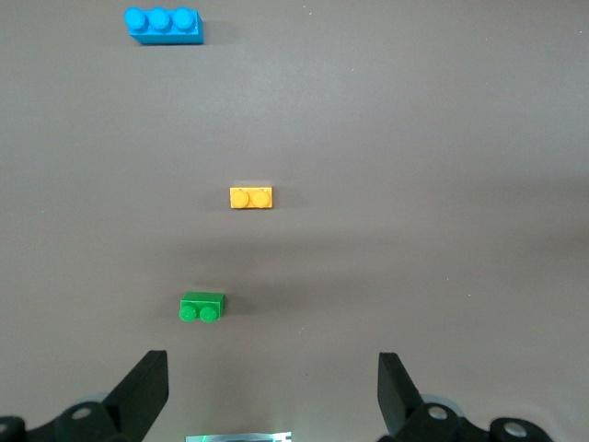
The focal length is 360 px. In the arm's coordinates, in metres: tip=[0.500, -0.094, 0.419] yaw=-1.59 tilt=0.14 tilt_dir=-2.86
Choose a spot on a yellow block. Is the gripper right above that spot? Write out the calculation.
Yellow block: pixel (244, 197)
Spot straight below the gripper: (279, 204)
Error right in the image ≈ -0.051 m
Error up in the image ≈ 0.020 m
Image right, in the arm's axes = (cos(yaw), sin(yaw)) = (cos(-1.59), sin(-1.59)) = (-0.019, -1.000)
Image up, in the arm's axes = (-sin(yaw), cos(yaw)) = (1.000, -0.019)
Move = error right × image right + error up × image up = -0.051 × (-0.019, -1.000) + 0.020 × (1.000, -0.019) = (0.021, 0.051) m
New position = tip + move = (0.500, -0.094) + (0.021, 0.051) = (0.521, -0.043) m
Length of the move = √(0.021² + 0.051²) = 0.055 m
Lined up (within 0.02 m)? 0.055 ≥ 0.02, so no
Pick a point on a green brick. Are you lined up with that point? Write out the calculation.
Green brick: pixel (203, 306)
Spot straight below the gripper: (279, 204)
Error right in the image ≈ -0.125 m
Error up in the image ≈ -0.152 m
Image right, in the arm's axes = (cos(yaw), sin(yaw)) = (cos(-1.59), sin(-1.59)) = (-0.019, -1.000)
Image up, in the arm's axes = (-sin(yaw), cos(yaw)) = (1.000, -0.019)
Move = error right × image right + error up × image up = -0.125 × (-0.019, -1.000) + (-0.152) × (1.000, -0.019) = (-0.150, 0.128) m
New position = tip + move = (0.500, -0.094) + (-0.150, 0.128) = (0.350, 0.034) m
Length of the move = √((-0.150)² + 0.128²) = 0.197 m
Lined up (within 0.02 m)? 0.197 ≥ 0.02, so no
